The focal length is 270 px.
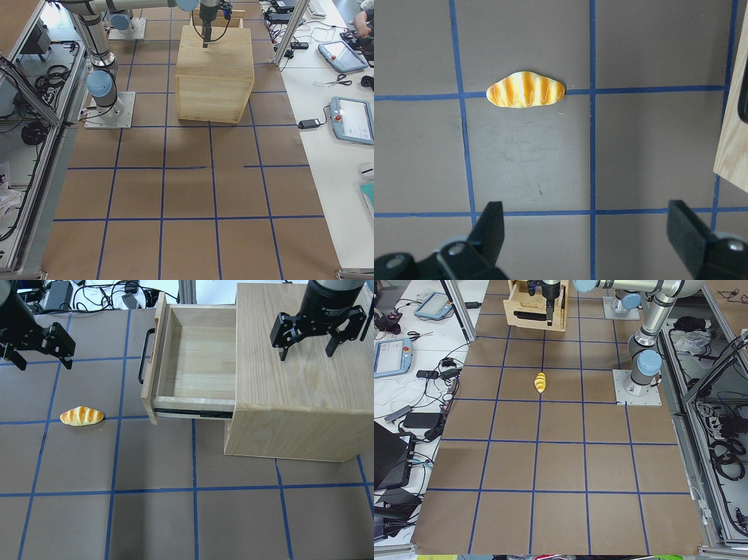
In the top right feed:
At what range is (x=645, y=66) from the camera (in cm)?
48.5

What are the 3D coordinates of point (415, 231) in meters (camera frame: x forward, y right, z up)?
(0.567, -0.312, -0.194)

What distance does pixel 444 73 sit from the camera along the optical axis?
1.622 ft

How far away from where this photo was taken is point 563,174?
53.4 cm

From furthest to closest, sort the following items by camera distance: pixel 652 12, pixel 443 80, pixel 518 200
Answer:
pixel 518 200, pixel 443 80, pixel 652 12

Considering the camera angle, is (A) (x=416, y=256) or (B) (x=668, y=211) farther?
(A) (x=416, y=256)

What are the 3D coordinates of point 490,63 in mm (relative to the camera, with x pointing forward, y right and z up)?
(489, -135, 136)

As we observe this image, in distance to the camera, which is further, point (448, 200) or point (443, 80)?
point (448, 200)

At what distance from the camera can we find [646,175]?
1.741 feet

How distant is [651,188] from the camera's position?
53.7 cm

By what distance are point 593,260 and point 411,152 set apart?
1.398ft

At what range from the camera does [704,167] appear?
1.721 ft

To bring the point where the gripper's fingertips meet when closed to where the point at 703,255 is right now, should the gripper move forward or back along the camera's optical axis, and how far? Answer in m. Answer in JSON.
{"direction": "back", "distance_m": 0.051}

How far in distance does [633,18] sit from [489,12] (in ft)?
0.814

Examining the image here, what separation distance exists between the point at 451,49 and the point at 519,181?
273 millimetres

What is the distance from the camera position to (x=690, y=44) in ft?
1.559

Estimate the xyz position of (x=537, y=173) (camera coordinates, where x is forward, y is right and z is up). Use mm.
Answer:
(534, -55, -68)

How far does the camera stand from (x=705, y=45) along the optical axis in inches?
18.70

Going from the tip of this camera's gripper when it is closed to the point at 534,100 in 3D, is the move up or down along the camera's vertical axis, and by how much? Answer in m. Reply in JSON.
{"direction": "up", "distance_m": 0.106}

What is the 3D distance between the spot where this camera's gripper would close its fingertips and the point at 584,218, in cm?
41.4

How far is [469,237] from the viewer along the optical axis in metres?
0.110

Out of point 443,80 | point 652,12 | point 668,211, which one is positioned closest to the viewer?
point 668,211

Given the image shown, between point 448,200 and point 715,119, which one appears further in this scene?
point 448,200

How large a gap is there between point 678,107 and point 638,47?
133 millimetres

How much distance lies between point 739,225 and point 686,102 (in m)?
0.279

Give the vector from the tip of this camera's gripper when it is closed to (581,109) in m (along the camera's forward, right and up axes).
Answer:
(0.345, 0.018, 0.093)

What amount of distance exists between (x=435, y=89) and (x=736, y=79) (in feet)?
1.677
